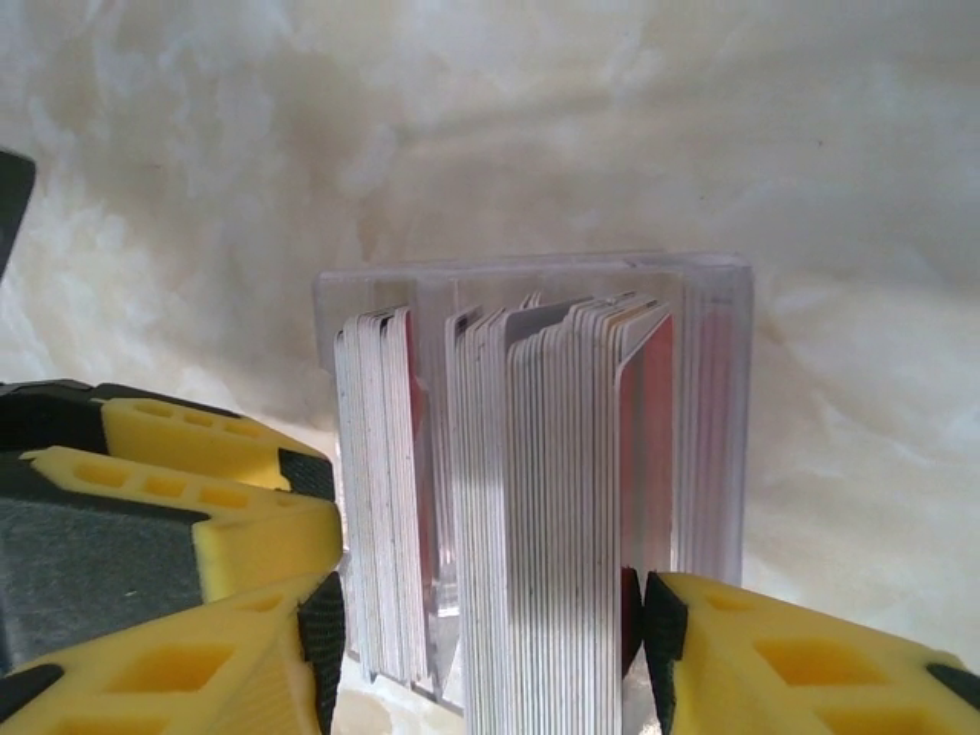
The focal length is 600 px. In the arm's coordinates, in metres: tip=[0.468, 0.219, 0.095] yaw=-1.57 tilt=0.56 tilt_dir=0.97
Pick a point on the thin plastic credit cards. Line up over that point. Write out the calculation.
Thin plastic credit cards: pixel (536, 506)
Where the gripper would land: (518, 577)
Gap right in the image ≈ 0.003 m
Gap up in the image ≈ 0.013 m
Image right, in the arm's axes = (cos(yaw), sin(yaw)) = (cos(-1.57), sin(-1.57)) = (0.001, -1.000)
Image up, in the arm's axes = (-sin(yaw), cos(yaw)) = (1.000, 0.001)
Move = gap right × image right + gap up × image up = 0.003 × (0.001, -1.000) + 0.013 × (1.000, 0.001) = (0.013, -0.003) m
Target = tip + move = (0.468, 0.219) + (0.013, -0.003) = (0.481, 0.216) m
Distance to move = √(0.013² + (-0.003)²) = 0.013 m
Already lined up (within 0.02 m)? 0.013 < 0.02, so yes
